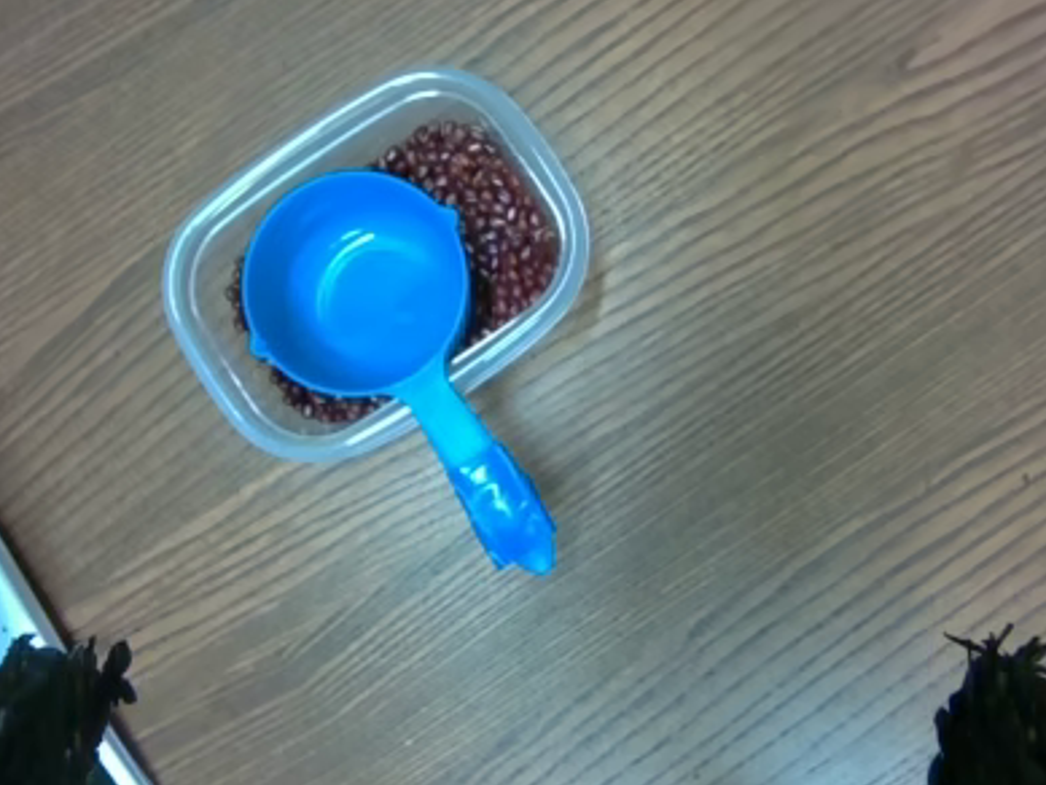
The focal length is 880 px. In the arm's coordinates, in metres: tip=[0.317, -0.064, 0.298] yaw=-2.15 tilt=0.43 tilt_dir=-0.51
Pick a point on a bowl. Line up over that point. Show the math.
Bowl: pixel (418, 98)
Where the gripper would land: (557, 456)
Gap right in the image: about -0.056 m
Gap up in the image: about 0.146 m
Image right, in the arm's axes = (cos(yaw), sin(yaw)) = (cos(-2.15), sin(-2.15)) = (-0.547, -0.837)
Image up, in the arm's axes = (-sin(yaw), cos(yaw)) = (0.837, -0.547)
Move = gap right * image right + gap up * image up = -0.056 * (-0.547, -0.837) + 0.146 * (0.837, -0.547) = (0.153, -0.033) m
New position = tip + move = (0.317, -0.064) + (0.153, -0.033) = (0.470, -0.097) m
Distance to move = sqrt(0.153^2 + (-0.033)^2) = 0.157 m
Lined up before the move (within 0.02 m)? 0.157 >= 0.02, so no
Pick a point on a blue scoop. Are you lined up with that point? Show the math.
Blue scoop: pixel (358, 264)
Where the gripper would land: (557, 456)
Gap right in the image: about -0.086 m
Gap up in the image: about 0.084 m
Image right, in the arm's axes = (cos(yaw), sin(yaw)) = (cos(-2.15), sin(-2.15)) = (-0.547, -0.837)
Image up, in the arm's axes = (-sin(yaw), cos(yaw)) = (0.837, -0.547)
Move = gap right * image right + gap up * image up = -0.086 * (-0.547, -0.837) + 0.084 * (0.837, -0.547) = (0.117, 0.026) m
New position = tip + move = (0.317, -0.064) + (0.117, 0.026) = (0.434, -0.038) m
Distance to move = sqrt(0.117^2 + 0.026^2) = 0.120 m
Lined up (within 0.02 m)? 0.120 >= 0.02, so no
